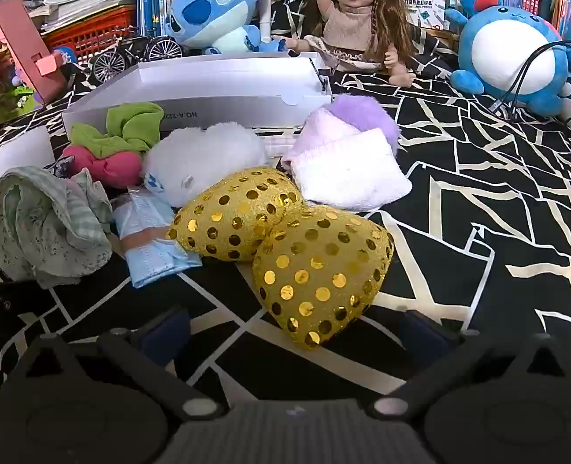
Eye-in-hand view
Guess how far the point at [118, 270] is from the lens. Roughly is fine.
18 centimeters

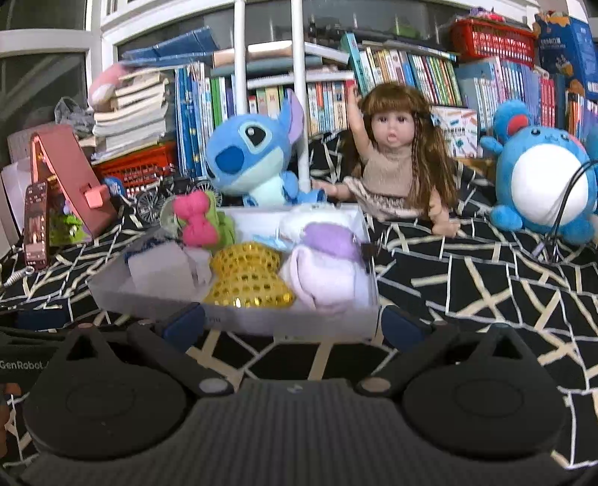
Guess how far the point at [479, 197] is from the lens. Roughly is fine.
43 centimeters

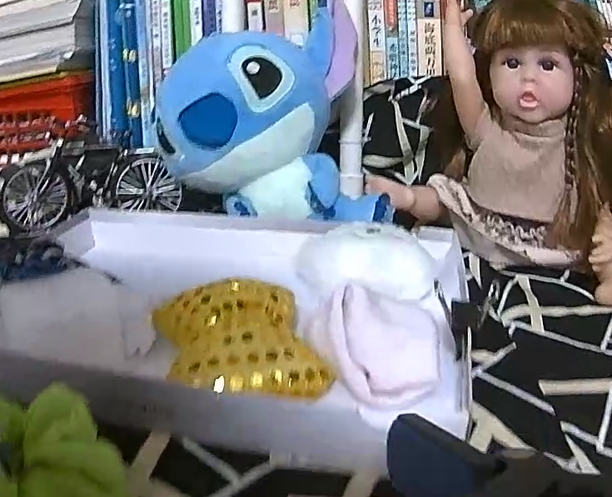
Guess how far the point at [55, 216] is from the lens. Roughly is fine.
57 centimeters

